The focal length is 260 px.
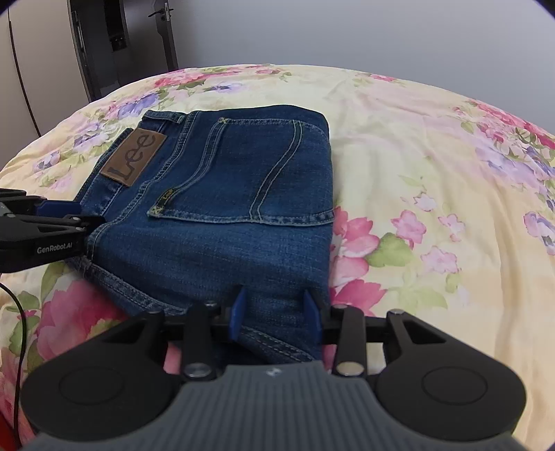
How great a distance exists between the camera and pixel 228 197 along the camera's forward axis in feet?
0.637

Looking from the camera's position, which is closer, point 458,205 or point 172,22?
point 458,205

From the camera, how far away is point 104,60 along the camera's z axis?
2701 mm

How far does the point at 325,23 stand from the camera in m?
1.254

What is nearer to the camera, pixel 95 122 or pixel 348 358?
pixel 348 358

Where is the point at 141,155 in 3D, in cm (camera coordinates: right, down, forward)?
(-14.2, -8.3, 24.0)

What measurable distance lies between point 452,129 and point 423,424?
1.393 ft

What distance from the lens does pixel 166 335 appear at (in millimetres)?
82

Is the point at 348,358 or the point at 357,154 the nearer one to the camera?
the point at 348,358

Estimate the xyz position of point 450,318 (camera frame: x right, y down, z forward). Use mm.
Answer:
(119, 57, 140)

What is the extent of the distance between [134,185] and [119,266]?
3.92 inches

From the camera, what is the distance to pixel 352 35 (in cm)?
124.0

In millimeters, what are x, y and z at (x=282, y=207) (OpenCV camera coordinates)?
(5, -19, 186)

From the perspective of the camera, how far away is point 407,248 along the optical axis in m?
0.184

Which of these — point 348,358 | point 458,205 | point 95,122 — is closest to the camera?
point 348,358

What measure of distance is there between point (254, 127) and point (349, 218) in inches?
5.06

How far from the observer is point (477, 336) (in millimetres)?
128

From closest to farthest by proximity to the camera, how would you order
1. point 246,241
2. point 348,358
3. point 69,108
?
point 348,358 → point 246,241 → point 69,108

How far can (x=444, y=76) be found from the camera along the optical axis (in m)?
1.127

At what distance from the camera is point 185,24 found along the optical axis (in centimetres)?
159.5

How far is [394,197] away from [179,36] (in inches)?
97.66

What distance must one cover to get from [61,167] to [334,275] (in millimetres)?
442

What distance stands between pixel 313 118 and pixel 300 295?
0.195 meters
